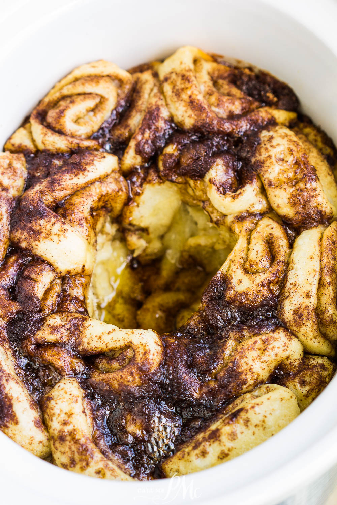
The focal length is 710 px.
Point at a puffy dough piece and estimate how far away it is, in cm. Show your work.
Location: (236, 430)
Opposite edges: (165, 474), (293, 394)
Size in pixels = √((293 − 165)² + (474 − 394)²) = 151 px
Actual size ≈ 7.0 cm
Distance from the camera = focal length × actual size ÷ size in pixels = 710 × 7.0 ÷ 151 = 32.9 cm
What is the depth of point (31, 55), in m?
0.399
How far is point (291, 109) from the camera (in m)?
0.423
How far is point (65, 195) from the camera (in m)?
0.386
